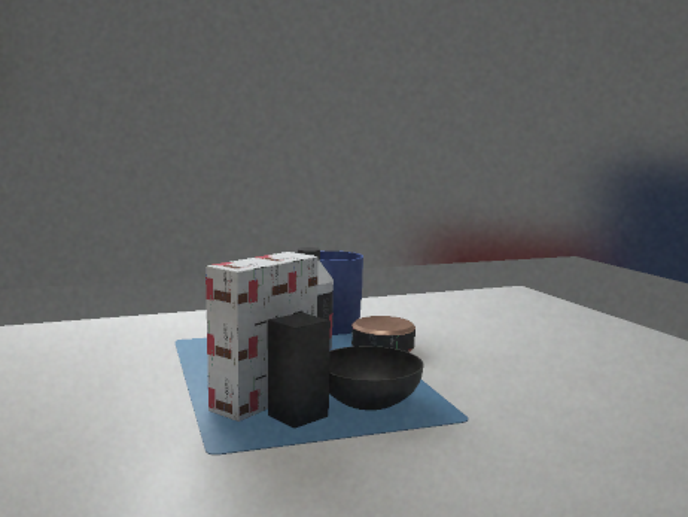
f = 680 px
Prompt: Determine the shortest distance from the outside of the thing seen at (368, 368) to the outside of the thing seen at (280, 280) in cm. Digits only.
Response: 0.9

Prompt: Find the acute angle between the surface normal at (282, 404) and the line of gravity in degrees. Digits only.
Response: 90

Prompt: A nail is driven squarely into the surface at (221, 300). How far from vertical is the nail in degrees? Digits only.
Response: 90

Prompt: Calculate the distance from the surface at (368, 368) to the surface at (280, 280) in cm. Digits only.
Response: 16.1

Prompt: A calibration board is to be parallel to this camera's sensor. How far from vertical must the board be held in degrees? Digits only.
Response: 10

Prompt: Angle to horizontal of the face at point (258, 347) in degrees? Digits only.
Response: 90

